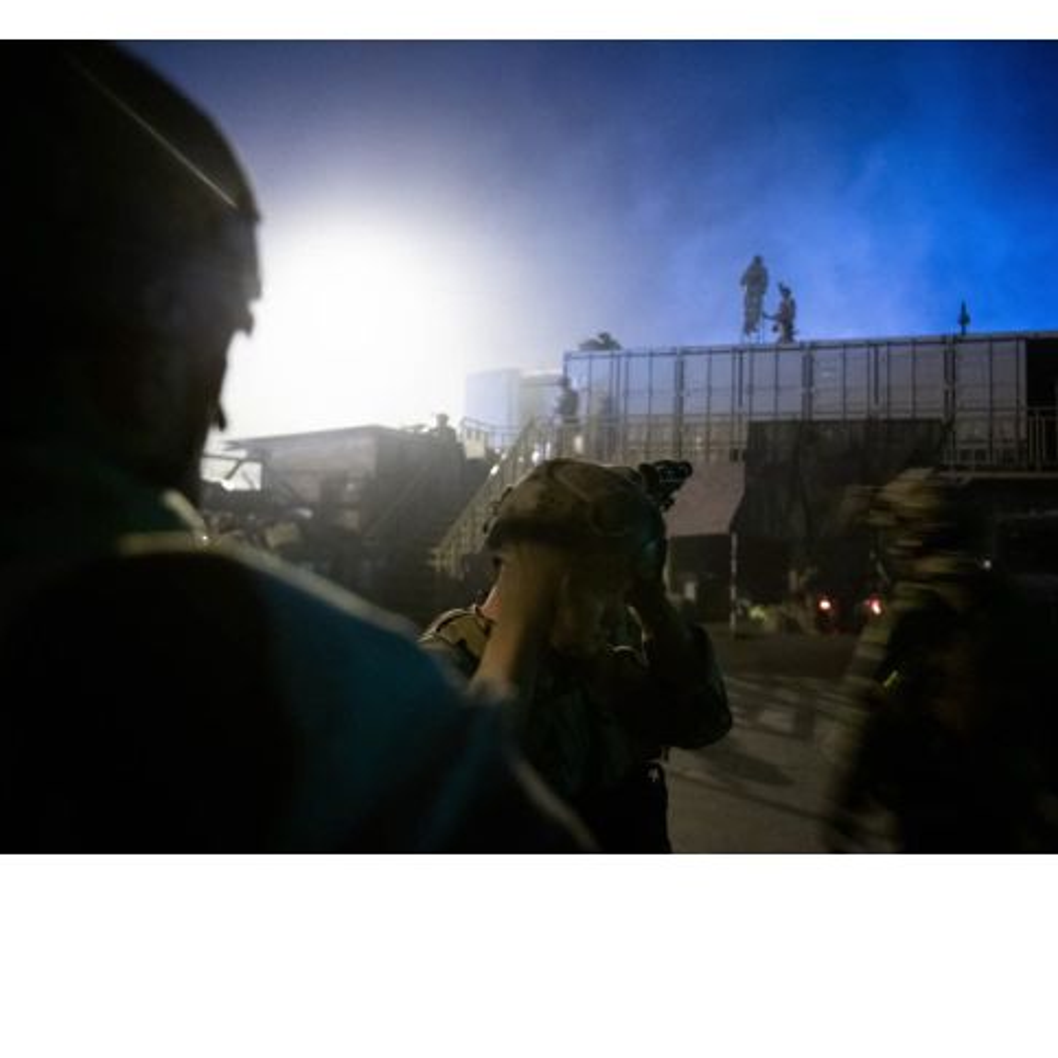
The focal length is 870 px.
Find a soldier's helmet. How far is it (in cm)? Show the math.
Position in the image: (581, 513)
Endpoints: (498, 502), (662, 524)
Size in the image = sqrt((662 - 498)**2 + (524 - 502)**2) = 165 px
Actual size ~ 25.3 cm
Depth = focal length * actual size / size in the image = 870 * 25.3 / 165 = 133.4 cm
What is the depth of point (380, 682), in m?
0.766
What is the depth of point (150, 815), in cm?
73.9
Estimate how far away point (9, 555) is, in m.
0.736
